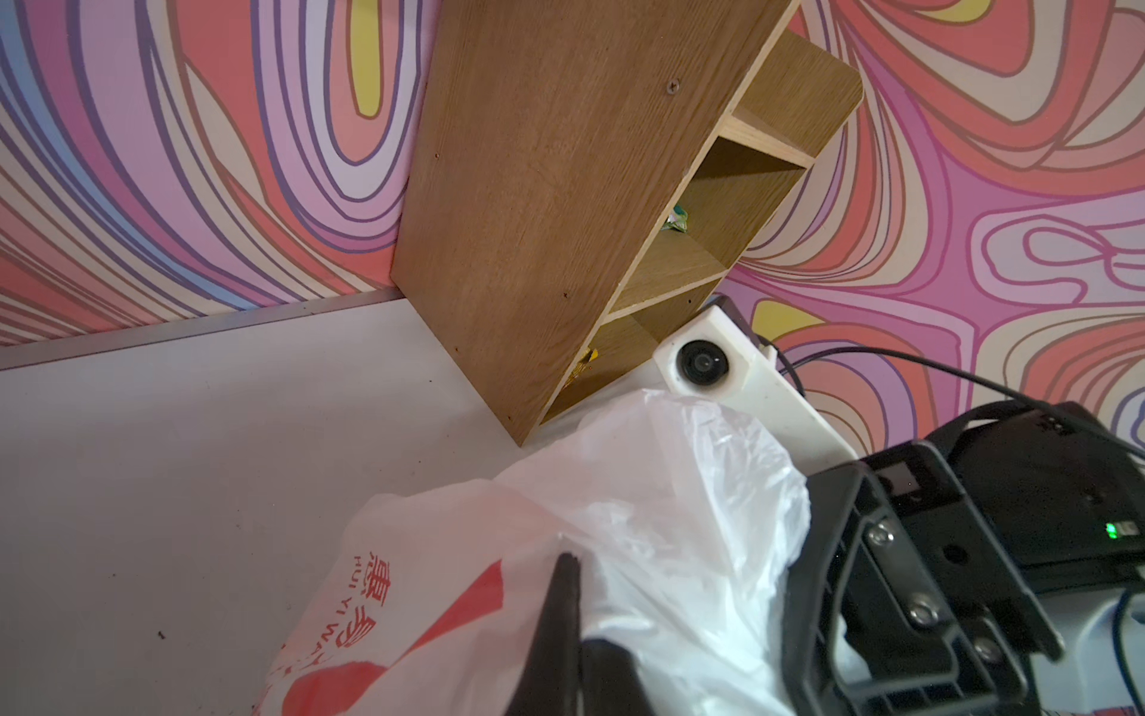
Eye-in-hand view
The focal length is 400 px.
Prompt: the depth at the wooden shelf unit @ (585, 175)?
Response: I'd estimate 11.5 inches.

